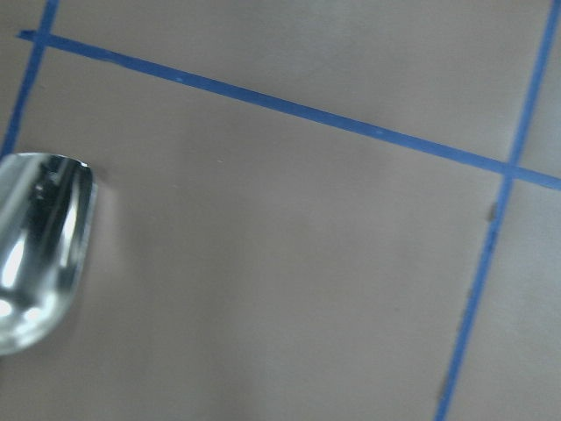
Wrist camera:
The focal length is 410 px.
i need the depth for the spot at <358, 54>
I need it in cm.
33.8 centimetres
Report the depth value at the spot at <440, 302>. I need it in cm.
34.4 centimetres
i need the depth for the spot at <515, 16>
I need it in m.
0.347 metres
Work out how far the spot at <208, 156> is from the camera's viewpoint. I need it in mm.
331 millimetres
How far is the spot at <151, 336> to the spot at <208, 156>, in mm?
153 millimetres
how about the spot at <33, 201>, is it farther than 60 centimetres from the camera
no
